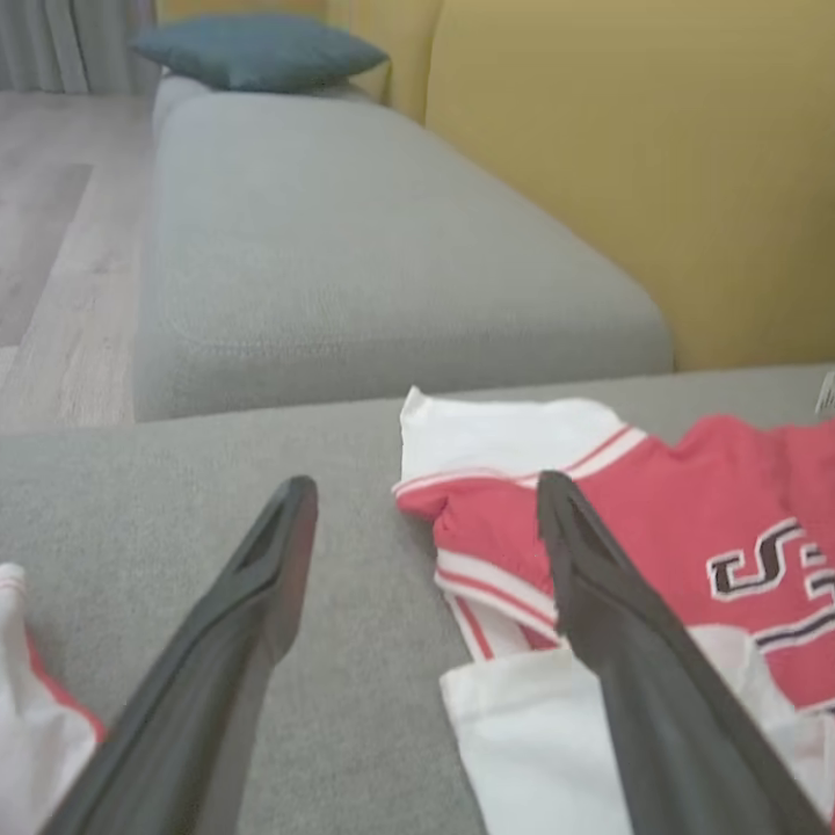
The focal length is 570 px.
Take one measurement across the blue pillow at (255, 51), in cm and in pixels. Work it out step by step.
Real span ≈ 64.4 cm
Endpoints: (131, 47), (386, 57)
Apparent span = √((386 − 131)² + (57 − 47)²) = 255 px
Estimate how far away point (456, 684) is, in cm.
19.6
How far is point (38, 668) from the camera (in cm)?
18.7
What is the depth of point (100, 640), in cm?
21.1
